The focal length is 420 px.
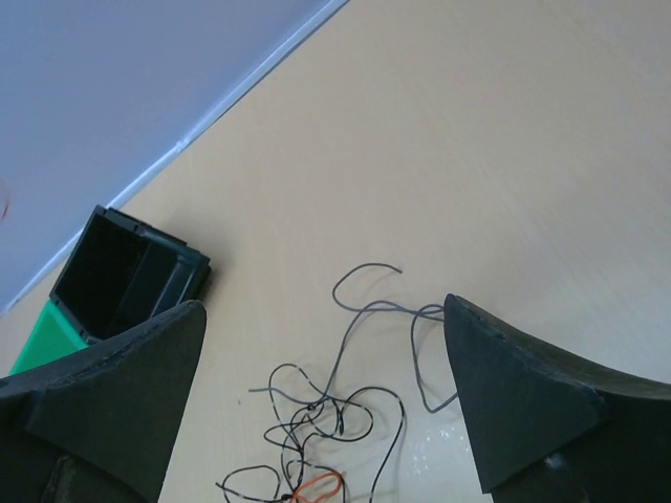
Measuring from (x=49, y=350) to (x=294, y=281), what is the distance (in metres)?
0.325

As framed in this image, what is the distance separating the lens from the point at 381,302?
1.003 feet

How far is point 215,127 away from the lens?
538mm

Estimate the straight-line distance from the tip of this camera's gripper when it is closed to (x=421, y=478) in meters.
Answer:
0.162

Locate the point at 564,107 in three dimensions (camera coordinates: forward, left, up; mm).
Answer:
(275, -152, 99)

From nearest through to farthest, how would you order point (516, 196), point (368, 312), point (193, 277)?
point (516, 196)
point (368, 312)
point (193, 277)

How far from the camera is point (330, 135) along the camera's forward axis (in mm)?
401

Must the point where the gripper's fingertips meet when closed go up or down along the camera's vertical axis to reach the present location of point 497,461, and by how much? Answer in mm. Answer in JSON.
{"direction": "down", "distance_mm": 32}

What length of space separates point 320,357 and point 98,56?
0.437m

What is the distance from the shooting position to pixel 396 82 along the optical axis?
375 millimetres

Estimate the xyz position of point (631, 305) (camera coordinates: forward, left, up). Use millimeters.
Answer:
(216, -155, -27)

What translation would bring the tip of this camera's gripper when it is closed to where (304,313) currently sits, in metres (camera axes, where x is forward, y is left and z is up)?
(0.196, 0.022, -0.030)

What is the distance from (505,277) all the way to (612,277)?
0.187 feet

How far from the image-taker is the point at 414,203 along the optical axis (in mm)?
318

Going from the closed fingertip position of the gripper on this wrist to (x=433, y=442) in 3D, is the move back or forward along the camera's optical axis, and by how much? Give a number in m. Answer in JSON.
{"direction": "forward", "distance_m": 0.101}

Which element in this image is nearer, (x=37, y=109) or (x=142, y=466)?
(x=142, y=466)

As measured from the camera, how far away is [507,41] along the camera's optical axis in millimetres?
319

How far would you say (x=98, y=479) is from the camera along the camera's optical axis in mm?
83

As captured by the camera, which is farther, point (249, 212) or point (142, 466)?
point (249, 212)

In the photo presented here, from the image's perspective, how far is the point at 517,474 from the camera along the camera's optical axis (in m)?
0.089

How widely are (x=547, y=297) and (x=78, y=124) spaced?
58.6 centimetres

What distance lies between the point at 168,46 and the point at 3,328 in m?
0.612

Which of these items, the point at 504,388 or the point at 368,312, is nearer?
the point at 504,388

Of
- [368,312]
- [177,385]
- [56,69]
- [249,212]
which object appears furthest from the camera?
[56,69]

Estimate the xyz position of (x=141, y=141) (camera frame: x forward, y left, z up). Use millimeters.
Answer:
(584, 279, 160)

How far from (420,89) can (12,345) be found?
30.13 inches

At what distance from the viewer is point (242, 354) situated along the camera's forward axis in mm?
369
